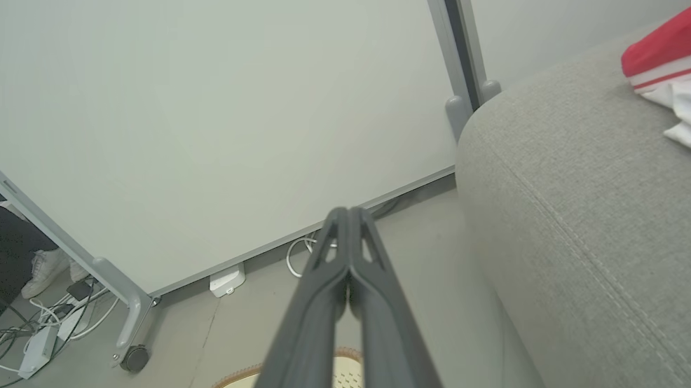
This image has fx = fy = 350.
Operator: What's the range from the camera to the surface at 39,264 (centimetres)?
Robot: 163.8cm
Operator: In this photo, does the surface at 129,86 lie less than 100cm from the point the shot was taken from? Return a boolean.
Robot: True
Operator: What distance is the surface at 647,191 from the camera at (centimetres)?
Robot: 21.7cm
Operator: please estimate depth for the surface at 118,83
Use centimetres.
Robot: 66.0cm
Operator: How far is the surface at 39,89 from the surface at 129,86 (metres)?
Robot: 0.175m
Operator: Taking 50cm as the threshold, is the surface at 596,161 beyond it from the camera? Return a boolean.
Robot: False
